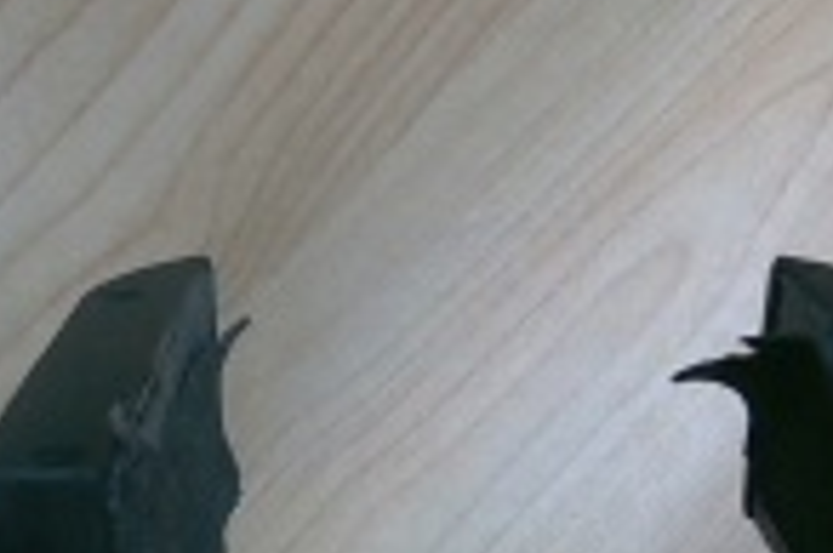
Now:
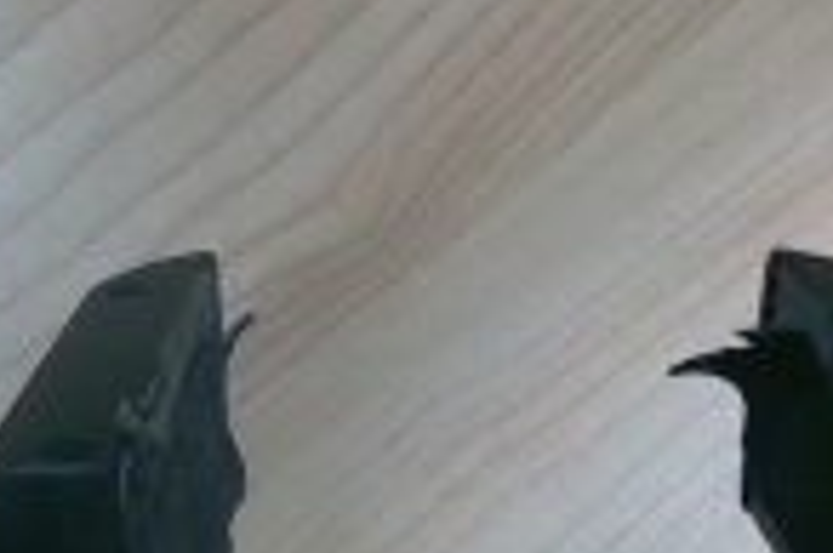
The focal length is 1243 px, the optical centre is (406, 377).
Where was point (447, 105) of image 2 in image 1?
[273, 104]
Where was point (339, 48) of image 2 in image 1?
[149, 55]
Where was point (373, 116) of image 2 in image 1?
[194, 126]
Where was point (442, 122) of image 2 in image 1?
[268, 124]
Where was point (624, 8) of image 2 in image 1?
out of view
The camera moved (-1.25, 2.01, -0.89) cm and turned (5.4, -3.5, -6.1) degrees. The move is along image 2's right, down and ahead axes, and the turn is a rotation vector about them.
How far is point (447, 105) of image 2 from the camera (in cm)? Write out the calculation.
In image 1: (273, 104)
Lens distortion: small
Corrected for the turn = (273, 104) rotated by (-5.4, 3.5, 6.1) degrees = (374, 217)
Shift in y = 217 - 105 = 112 px
Pixels from centre = 217 - 377 = -160 px
Depth = (focal length · move down - pixels from centre · move ahead) / shift = (1243 · 2.01 - (-160) · (-0.89)) / 112 = (2498.43 - 142.4) / 112 = 2356.03 / 112 = 21.0 cm
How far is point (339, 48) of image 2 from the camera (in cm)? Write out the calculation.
In image 1: (149, 55)
Lens distortion: small
Corrected for the turn = (149, 55) rotated by (-5.4, 3.5, 6.1) degrees = (260, 159)
Shift in y = 159 - 48 = 111 px
Pixels from centre = 159 - 377 = -218 px
Depth = (focal length · move down - pixels from centre · move ahead) / shift = (1243 · 2.01 - (-218) · (-0.89)) / 111 = (2498.43 - 194.02) / 111 = 2304.41 / 111 = 20.8 cm
